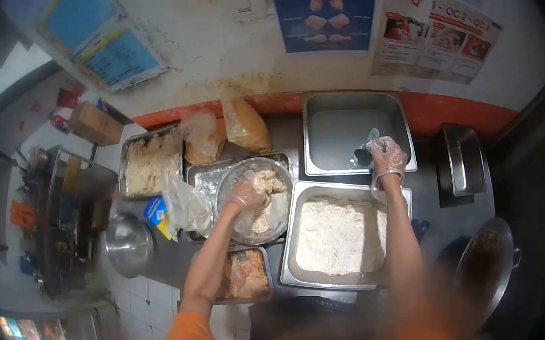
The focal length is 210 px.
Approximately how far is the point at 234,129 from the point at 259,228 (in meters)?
0.30

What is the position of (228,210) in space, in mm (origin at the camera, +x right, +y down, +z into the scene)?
(-104, 95, 470)

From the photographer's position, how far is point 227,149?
74.3 centimetres

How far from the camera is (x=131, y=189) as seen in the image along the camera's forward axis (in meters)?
0.73

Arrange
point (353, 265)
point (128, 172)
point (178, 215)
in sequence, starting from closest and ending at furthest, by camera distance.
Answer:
1. point (178, 215)
2. point (353, 265)
3. point (128, 172)

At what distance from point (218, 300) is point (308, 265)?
1.017 ft

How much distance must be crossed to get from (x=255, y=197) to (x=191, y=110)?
0.40 metres

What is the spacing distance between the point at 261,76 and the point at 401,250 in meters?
0.55

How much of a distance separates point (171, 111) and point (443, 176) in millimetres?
1212

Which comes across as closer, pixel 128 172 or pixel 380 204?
pixel 380 204

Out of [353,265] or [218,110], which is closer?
[353,265]

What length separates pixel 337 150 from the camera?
0.67m

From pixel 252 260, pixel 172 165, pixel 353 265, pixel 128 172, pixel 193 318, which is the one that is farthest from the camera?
pixel 128 172

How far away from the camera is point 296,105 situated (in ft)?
2.10

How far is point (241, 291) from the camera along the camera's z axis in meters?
0.56

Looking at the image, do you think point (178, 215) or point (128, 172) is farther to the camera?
point (128, 172)

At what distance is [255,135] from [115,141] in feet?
8.86

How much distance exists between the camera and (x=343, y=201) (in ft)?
1.89

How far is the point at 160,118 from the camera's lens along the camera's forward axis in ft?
2.32

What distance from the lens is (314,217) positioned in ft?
1.95

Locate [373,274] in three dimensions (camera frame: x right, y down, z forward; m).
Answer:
(0.309, 0.320, 0.511)

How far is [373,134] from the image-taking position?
483 millimetres

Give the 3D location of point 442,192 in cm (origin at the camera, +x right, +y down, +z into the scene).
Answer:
(77.0, 10.9, 68.4)
